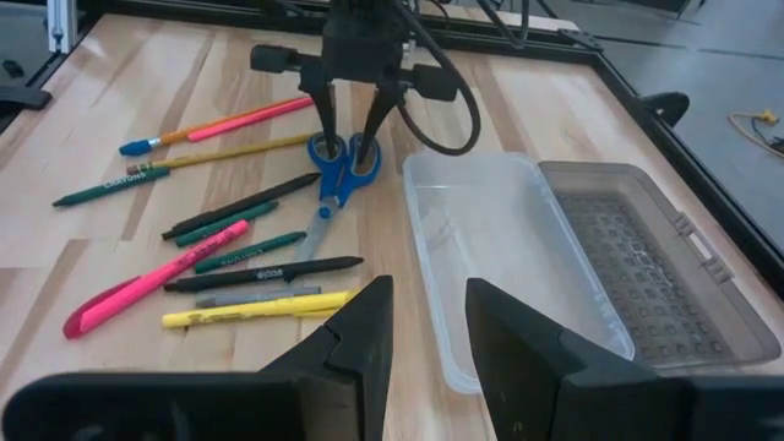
Prompt: If this photo were mirrored horizontally, on which side of the black pen at <287, 271> would the gripper appear, right or left?
[1] left
[2] right
Response: 1

Prompt: If you stuck a marker halfway between the green pen at <211, 263> and the scissors at <347, 175>, which side of the marker would the green pen at <211, 263> be on, right or left?
[1] right
[2] left
Response: 2

Prompt: If an object at the centre and the grey pen at <208, 300> were listed from left to right, would the grey pen at <208, 300> be listed before or after the centre object?
[1] before
[2] after
Response: 1

Prompt: If the image is covered over from the top downward, is the scissors at <347, 175> hidden before the grey pen at <208, 300>?
[1] yes
[2] no
Response: 1

Prompt: To move the grey pen at <208, 300> to the centre of the picture, should it be slid right or left?
[1] left
[2] right
Response: 2

Prompt: Is the x-value of the green pen at <211, 263> larger than that of the scissors at <347, 175> in the image?
[1] yes
[2] no
Response: 2

